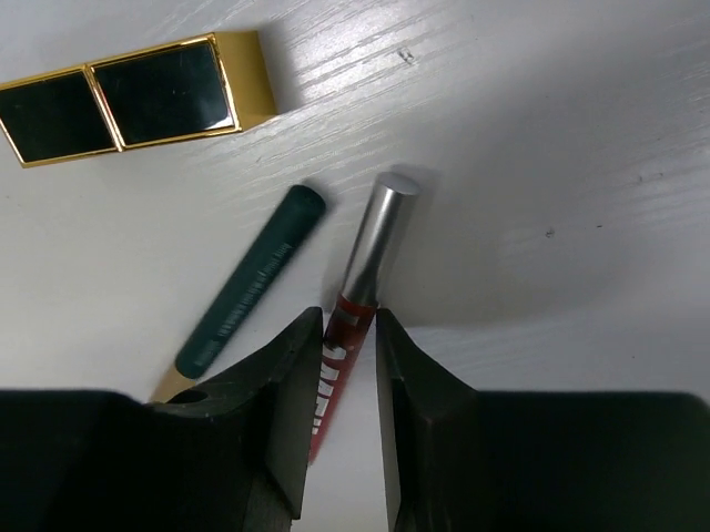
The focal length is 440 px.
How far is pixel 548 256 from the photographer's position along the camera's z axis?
12.6cm

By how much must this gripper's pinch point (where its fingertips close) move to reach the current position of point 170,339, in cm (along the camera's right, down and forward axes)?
(-7.4, 1.2, 2.8)

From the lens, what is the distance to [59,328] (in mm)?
190

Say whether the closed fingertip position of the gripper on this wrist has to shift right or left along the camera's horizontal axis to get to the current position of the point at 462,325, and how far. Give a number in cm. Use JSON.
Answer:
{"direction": "right", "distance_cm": 3.8}

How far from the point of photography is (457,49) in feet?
0.348

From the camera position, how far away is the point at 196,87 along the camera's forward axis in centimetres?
10.4

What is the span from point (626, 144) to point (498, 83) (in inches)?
1.39

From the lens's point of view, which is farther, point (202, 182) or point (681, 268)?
point (202, 182)

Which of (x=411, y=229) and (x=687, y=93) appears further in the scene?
(x=411, y=229)

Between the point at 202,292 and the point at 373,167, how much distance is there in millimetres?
82

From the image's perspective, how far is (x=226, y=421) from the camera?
54 mm

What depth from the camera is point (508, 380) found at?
0.489 feet

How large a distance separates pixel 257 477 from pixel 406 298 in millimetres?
83

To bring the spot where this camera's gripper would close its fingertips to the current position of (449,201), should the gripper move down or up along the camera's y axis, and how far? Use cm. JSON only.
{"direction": "up", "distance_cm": 3.7}

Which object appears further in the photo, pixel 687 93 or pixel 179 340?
pixel 179 340

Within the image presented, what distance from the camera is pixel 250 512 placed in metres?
0.071

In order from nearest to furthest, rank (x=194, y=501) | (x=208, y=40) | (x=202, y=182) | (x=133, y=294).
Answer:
(x=194, y=501)
(x=208, y=40)
(x=202, y=182)
(x=133, y=294)

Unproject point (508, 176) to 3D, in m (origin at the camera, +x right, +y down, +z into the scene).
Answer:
(0.039, -0.023, 0.118)

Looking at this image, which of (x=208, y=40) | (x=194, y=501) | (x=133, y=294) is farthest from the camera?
(x=133, y=294)

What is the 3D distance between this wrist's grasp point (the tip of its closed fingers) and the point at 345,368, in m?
0.019

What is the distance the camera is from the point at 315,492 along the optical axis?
0.205m

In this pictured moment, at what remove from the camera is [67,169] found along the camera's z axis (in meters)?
0.148

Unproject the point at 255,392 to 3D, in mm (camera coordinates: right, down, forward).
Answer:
(-19, 23, 77)

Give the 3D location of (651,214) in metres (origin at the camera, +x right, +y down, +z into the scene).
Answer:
(0.076, -0.013, 0.114)

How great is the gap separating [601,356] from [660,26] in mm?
92

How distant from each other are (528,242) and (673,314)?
0.048 meters
